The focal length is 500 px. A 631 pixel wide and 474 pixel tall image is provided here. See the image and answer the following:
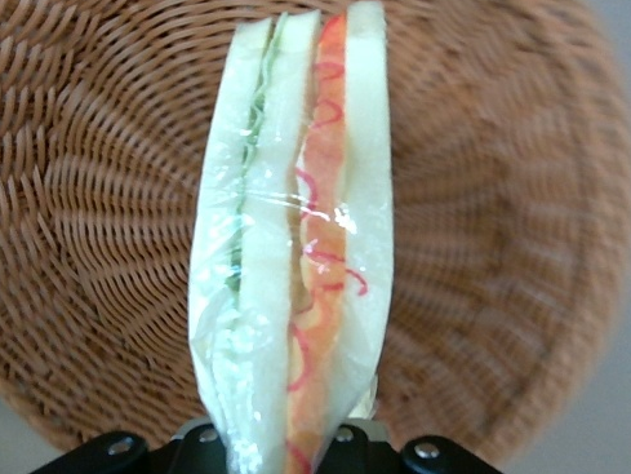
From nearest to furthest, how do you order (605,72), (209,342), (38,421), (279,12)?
(209,342) < (605,72) < (279,12) < (38,421)

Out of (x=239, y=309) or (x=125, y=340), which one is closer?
(x=239, y=309)

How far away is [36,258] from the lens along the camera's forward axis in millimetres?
254

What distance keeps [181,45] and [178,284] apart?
0.382 ft

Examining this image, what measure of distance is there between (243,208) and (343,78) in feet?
0.158

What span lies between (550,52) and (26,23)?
20.0 centimetres

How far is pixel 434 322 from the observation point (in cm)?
25.0

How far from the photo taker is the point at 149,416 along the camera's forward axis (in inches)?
10.43

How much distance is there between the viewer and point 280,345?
0.385ft

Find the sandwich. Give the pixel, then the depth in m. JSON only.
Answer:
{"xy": [297, 242], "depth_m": 0.126}

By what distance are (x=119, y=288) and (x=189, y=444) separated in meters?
0.166

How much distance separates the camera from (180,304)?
0.265m

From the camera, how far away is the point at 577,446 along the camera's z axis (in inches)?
10.97

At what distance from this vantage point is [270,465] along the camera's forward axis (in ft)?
0.361

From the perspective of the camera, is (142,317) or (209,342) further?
(142,317)

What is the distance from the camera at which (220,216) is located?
0.131 meters

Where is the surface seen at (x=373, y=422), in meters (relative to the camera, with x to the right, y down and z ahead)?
(0.015, 0.047, 0.126)

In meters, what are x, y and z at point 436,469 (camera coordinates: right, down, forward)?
(0.025, 0.048, 0.102)
